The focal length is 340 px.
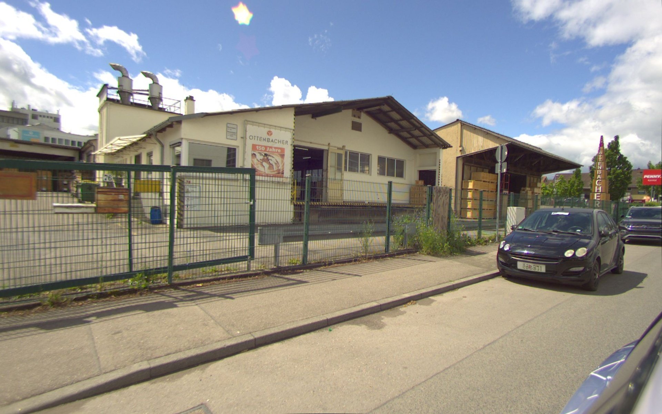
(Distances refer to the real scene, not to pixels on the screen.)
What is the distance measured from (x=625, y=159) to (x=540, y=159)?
10011 mm

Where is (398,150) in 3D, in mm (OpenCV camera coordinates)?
(4859, -3437, 23126)

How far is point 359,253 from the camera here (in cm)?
791

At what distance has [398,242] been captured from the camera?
8920 millimetres

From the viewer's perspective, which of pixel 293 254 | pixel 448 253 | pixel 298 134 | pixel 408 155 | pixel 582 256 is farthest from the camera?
pixel 408 155

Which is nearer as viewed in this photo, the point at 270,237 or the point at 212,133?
the point at 270,237

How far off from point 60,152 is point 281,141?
115 feet

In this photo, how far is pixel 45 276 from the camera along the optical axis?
5.35 meters

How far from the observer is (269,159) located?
563 inches

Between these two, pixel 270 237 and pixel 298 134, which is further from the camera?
pixel 298 134

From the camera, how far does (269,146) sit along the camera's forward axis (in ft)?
46.7

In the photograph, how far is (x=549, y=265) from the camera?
244 inches

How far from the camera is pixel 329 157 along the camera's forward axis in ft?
62.7

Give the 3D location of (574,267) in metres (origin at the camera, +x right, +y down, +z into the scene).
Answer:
(4.29, 1.07, 5.93)

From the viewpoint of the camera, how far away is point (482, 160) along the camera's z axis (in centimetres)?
2835

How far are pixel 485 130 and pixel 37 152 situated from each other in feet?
140

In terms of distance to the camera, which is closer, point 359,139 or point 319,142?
point 319,142

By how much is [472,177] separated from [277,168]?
18755mm

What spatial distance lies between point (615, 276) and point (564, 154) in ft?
115

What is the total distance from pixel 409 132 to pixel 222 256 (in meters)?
18.2

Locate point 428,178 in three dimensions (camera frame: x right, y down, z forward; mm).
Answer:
(7075, -1659, 23837)

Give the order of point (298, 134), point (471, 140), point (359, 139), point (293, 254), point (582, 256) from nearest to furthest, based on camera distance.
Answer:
point (582, 256), point (293, 254), point (298, 134), point (359, 139), point (471, 140)

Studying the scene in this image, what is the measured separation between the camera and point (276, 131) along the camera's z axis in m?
14.3
